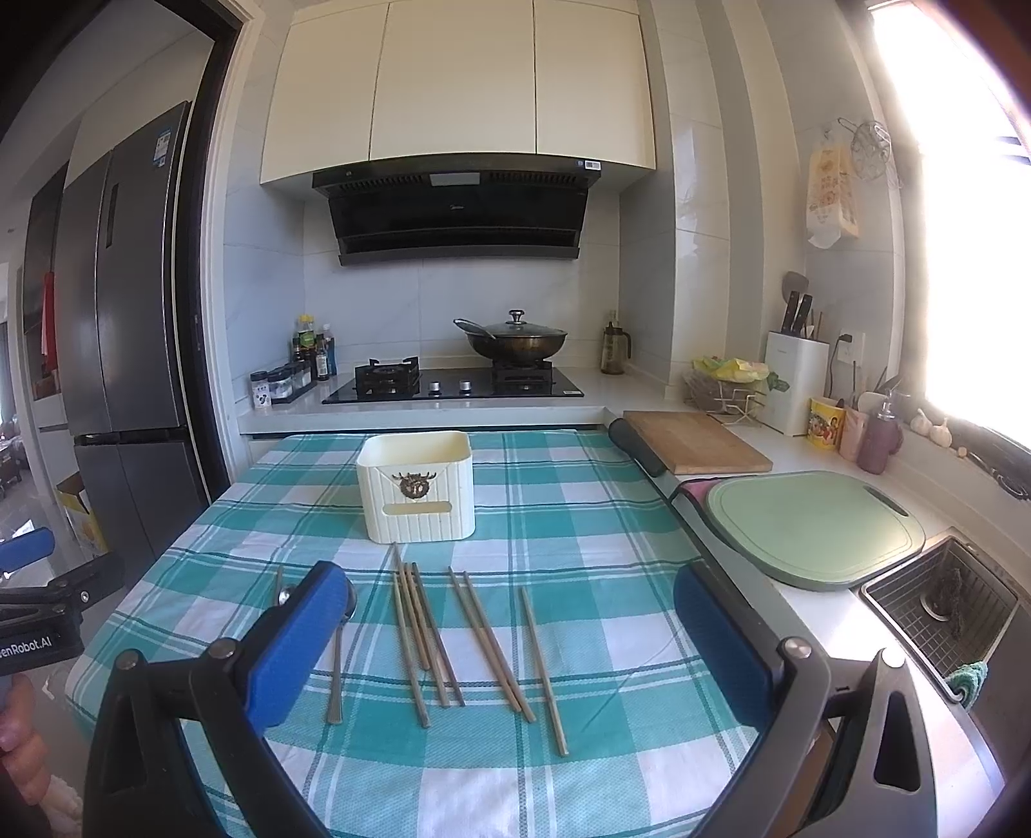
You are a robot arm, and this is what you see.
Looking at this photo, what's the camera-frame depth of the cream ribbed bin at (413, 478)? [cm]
52.0
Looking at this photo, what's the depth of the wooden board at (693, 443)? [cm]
71.0
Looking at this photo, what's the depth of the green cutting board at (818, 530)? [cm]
41.8
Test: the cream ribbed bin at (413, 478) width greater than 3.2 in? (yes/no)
yes
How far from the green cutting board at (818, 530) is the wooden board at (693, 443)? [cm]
32.5
